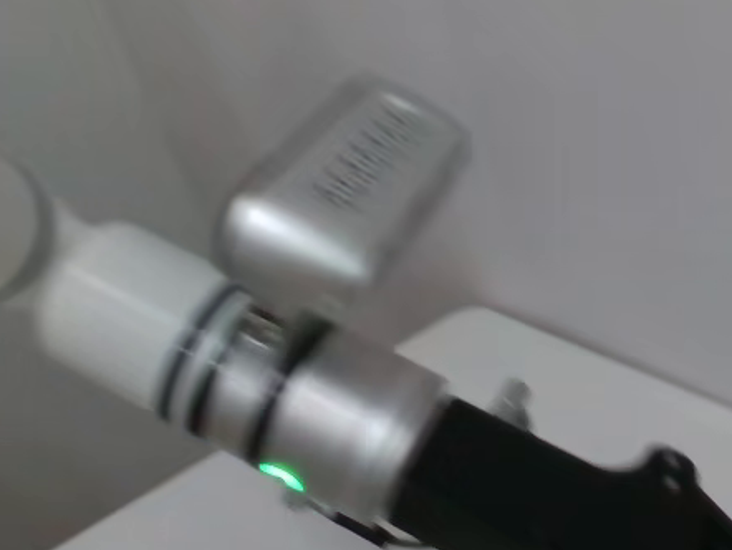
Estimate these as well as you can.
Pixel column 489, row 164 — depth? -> About 0.780 m from the camera.
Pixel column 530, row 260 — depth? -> About 0.806 m from the camera.
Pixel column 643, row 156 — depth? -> About 0.630 m from the camera.
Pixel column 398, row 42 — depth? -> About 0.797 m from the camera.
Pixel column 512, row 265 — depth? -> About 0.836 m from the camera.
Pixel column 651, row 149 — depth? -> About 0.619 m from the camera.
